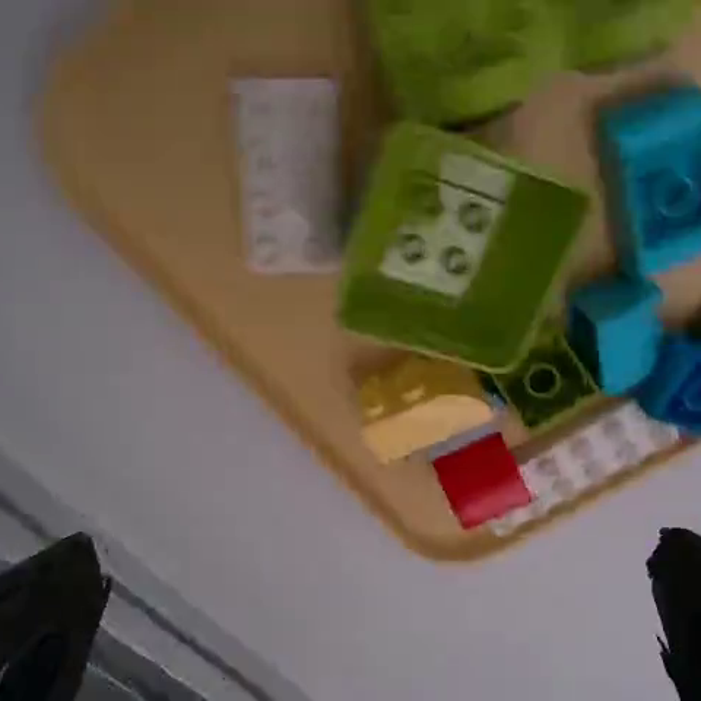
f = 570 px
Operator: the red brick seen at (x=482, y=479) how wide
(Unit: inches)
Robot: Around 1.3 inches, I'd say.
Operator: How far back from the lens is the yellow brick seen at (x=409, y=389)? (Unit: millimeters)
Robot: Depth: 215 millimeters.
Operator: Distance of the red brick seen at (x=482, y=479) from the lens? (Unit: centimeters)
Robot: Around 23.9 centimeters.
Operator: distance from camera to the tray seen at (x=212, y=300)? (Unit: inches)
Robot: Roughly 8.5 inches from the viewpoint.
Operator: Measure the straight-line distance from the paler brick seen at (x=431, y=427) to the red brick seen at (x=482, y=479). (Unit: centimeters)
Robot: Roughly 4.0 centimeters.
